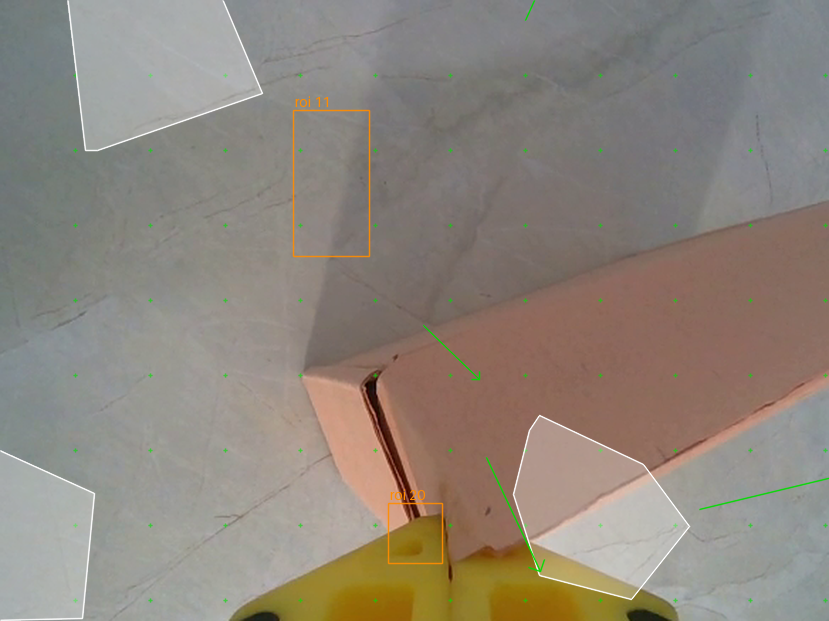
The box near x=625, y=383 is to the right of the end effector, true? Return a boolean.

True

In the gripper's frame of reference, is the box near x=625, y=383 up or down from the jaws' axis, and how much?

0.022 meters up.

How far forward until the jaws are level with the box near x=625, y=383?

~0.018 meters.

